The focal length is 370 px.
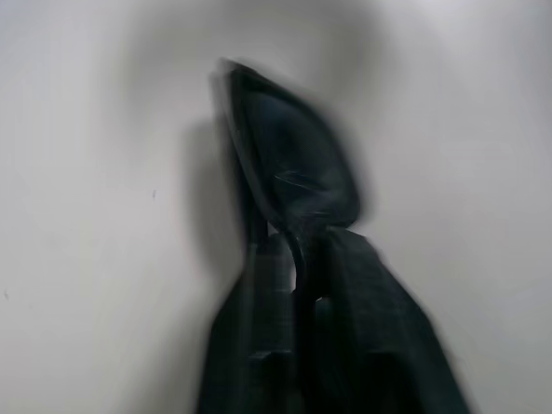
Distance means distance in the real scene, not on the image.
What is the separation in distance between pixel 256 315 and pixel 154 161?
76mm

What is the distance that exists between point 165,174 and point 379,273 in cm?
7.8

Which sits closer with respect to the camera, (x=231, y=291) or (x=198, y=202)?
(x=231, y=291)

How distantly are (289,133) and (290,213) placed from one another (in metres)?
0.029

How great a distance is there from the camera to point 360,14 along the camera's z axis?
162 mm

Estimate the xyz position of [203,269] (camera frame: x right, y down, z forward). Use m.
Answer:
(-0.021, 0.018, 0.105)

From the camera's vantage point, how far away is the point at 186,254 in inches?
4.25

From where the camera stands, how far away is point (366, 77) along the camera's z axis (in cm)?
14.4

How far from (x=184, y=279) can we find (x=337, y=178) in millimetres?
53

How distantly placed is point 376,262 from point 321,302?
0.014 meters

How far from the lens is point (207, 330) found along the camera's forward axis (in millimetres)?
95

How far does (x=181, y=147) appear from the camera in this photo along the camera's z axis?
0.124 metres

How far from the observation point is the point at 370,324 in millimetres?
62

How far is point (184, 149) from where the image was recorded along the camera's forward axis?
12.4cm

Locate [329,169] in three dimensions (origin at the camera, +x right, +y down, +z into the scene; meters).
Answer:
(0.016, -0.011, 0.109)

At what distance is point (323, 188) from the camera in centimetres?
10.5

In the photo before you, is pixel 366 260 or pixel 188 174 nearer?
pixel 366 260

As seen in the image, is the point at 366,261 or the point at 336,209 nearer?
the point at 366,261

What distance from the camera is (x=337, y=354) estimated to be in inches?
2.56

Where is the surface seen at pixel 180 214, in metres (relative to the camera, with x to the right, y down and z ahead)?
(-0.030, 0.002, 0.113)
